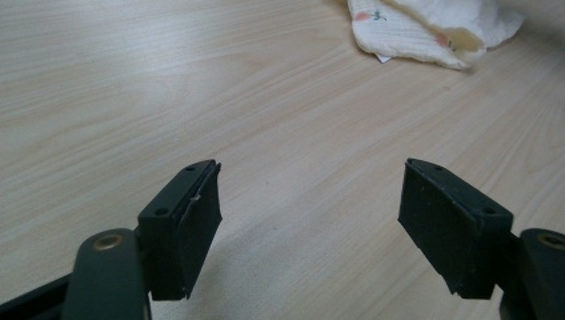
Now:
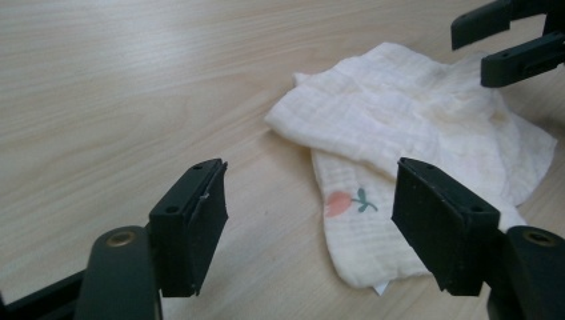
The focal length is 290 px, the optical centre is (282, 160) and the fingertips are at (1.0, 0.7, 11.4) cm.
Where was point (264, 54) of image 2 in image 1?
[265, 34]
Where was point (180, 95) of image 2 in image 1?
[180, 74]
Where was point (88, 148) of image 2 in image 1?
[89, 123]
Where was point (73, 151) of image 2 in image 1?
[74, 126]
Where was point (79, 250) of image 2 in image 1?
[78, 217]
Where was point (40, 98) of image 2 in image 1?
[42, 78]
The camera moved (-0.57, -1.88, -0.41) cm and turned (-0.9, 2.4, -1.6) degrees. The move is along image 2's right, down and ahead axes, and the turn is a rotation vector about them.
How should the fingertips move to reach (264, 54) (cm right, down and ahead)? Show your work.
In image 1: (265, 34)
Lens distortion: small
Without the rotation = (265, 34) rotated by (0.9, -2.4, 1.6) degrees = (256, 28)
Parallax in y = 28 - 54 = -26 px
Pixels from centre = 28 - 160 = -132 px
Depth = (focal length * move down - pixels from centre * move ahead) / parallax = (290 * (-1.88) - (-132) * (-0.41)) / (-26) = (-545.2 - 54.12) / (-26) = -599.32 / (-26) = 23.1 cm
Right of the camera = (x - centre x) * depth / focal length = (264 - 282) * 23.1 / 290 = -1.4 cm
Down from the camera = (y - centre y) * depth / focal length = (54 - 160) * 23.1 / 290 = -8.4 cm
From the fingertips = (right, down, depth) - fingertips = (-1.4, -8.4, 23.1) - (1.0, 0.7, 11.4) = (-2.4, -9.1, 11.7) cm
Is that point where the fingertips would close? no
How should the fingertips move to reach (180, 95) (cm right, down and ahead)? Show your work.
In image 1: (180, 74)
Lens distortion: small
Without the rotation = (180, 74) rotated by (0.9, -2.4, 1.6) degrees = (168, 65)
Parallax in y = 65 - 95 = -30 px
Pixels from centre = 65 - 160 = -95 px
Depth = (focal length * move down - pixels from centre * move ahead) / parallax = (290 * (-1.88) - (-95) * (-0.41)) / (-30) = (-545.2 - 38.95) / (-30) = -584.15 / (-30) = 19.5 cm
Right of the camera = (x - centre x) * depth / focal length = (180 - 282) * 19.5 / 290 = -6.9 cm
Down from the camera = (y - centre y) * depth / focal length = (95 - 160) * 19.5 / 290 = -4.4 cm
From the fingertips = (right, down, depth) - fingertips = (-6.9, -4.4, 19.5) - (1.0, 0.7, 11.4) = (-7.9, -5.1, 8.1) cm
Is that point where the fingertips would close? no
